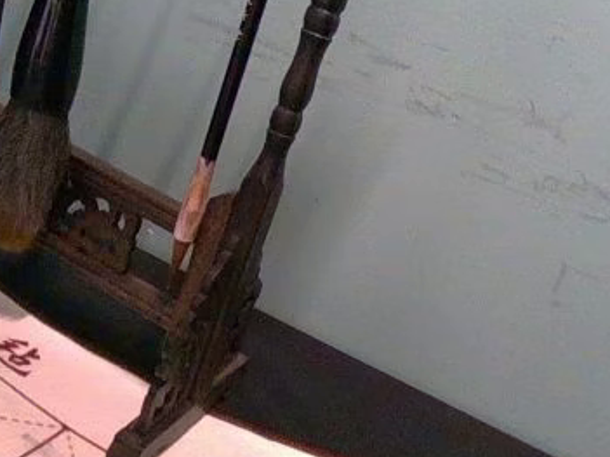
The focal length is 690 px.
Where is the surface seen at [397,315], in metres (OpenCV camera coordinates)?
(0.057, 0.054, 0.417)

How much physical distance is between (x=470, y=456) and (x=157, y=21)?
0.318m

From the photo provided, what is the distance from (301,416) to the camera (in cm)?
36.4

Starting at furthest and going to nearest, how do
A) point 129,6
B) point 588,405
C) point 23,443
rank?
point 129,6 > point 588,405 > point 23,443

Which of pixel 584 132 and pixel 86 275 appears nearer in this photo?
pixel 86 275

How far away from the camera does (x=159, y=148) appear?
1.478 feet

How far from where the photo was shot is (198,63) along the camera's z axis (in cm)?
42.8

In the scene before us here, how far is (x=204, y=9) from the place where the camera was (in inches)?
16.48

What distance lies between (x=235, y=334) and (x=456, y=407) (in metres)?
0.161

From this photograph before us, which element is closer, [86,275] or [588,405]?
[86,275]

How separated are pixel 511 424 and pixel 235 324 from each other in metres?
0.191

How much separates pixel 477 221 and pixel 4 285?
0.874ft

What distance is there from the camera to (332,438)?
1.163 ft

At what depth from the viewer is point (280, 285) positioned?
43.9 cm

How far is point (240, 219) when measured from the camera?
28.6 centimetres

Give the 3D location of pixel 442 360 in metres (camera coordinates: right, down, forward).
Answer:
(0.084, 0.081, 0.412)

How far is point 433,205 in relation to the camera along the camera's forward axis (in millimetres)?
396

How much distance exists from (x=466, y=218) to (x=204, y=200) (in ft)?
0.559

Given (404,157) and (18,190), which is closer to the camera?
(18,190)

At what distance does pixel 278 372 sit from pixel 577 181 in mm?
198

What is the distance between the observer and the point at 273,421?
0.353m

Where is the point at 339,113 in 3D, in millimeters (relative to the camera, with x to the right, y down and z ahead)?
(21, -66, 402)

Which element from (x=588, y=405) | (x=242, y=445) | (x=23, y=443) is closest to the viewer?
(x=23, y=443)
